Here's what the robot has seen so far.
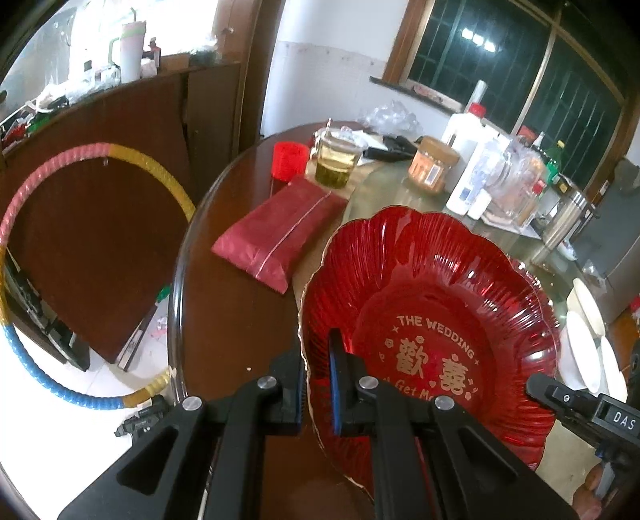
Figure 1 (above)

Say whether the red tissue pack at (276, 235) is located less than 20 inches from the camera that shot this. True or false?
true
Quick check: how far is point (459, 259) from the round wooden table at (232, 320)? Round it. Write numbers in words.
eight inches
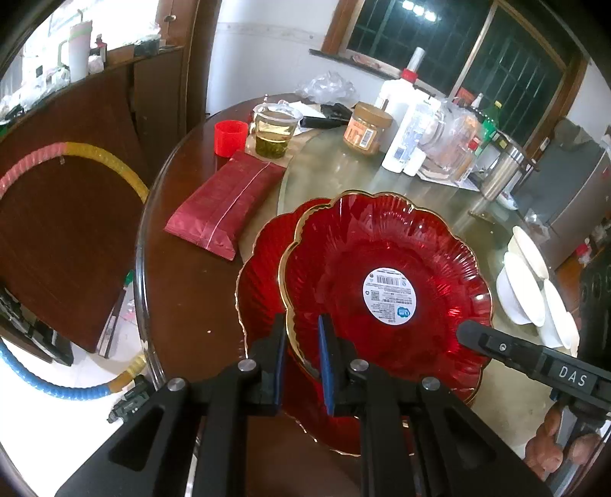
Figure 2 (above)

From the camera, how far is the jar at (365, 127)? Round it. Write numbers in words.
thirteen inches
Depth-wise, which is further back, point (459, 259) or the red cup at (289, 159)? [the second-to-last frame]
the red cup at (289, 159)
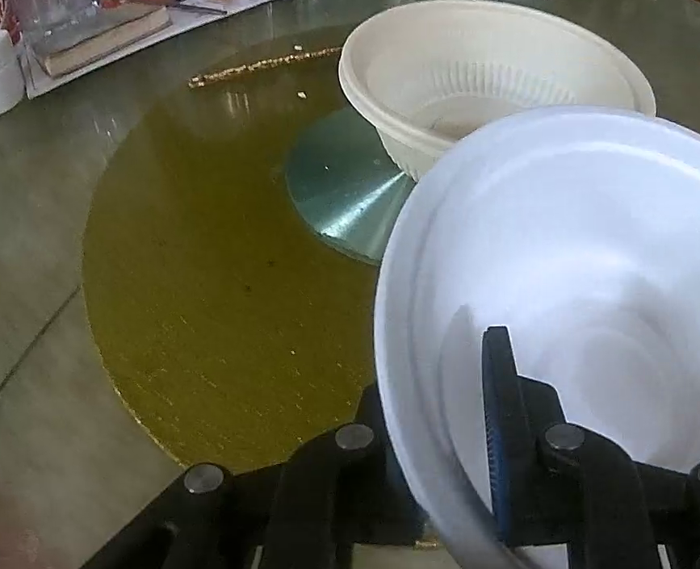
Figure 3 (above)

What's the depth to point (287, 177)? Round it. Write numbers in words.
nine inches
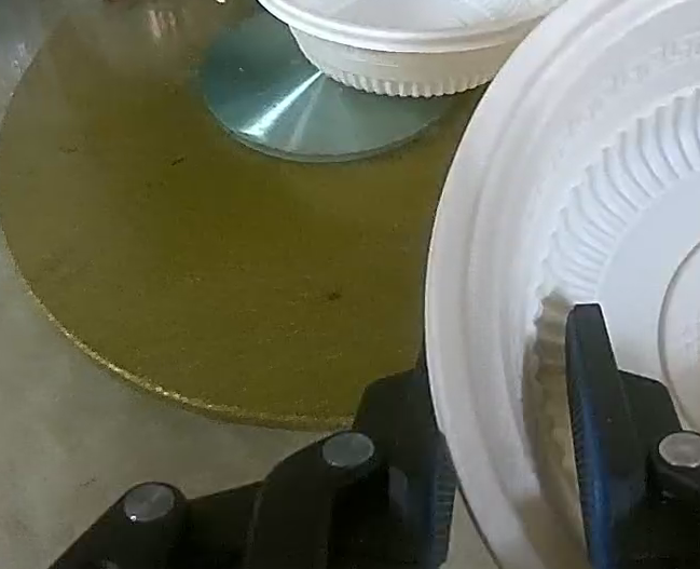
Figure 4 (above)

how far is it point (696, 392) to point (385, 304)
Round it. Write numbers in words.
five inches
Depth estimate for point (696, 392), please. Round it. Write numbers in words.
five inches
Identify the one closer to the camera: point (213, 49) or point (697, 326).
point (697, 326)
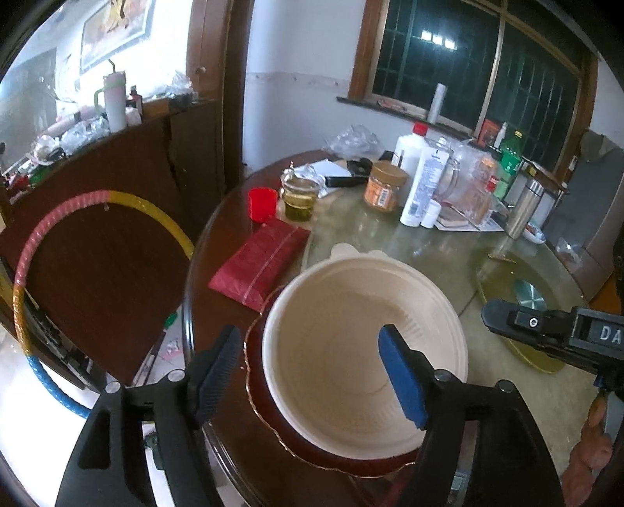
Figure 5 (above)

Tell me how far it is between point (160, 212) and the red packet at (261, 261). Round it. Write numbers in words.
twenty-eight inches
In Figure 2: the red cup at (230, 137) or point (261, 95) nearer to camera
the red cup at (230, 137)
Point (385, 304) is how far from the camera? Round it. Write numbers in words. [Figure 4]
nine inches
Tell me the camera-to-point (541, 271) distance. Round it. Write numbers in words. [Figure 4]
five inches
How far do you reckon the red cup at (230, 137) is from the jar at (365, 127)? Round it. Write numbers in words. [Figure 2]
nine inches
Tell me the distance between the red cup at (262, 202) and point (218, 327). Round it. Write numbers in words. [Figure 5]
nine inches
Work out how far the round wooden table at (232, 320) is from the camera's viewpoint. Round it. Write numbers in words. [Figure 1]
eight inches
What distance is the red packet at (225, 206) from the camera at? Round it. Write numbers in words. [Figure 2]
ten inches
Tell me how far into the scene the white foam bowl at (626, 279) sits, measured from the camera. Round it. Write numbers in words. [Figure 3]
six inches
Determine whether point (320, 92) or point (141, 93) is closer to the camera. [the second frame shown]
point (320, 92)
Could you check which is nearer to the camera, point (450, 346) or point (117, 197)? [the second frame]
point (450, 346)
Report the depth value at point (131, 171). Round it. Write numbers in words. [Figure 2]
twenty-six inches
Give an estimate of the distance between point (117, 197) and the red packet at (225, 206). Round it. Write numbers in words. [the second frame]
thirty-two inches
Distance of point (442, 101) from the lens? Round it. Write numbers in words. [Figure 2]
sixteen inches
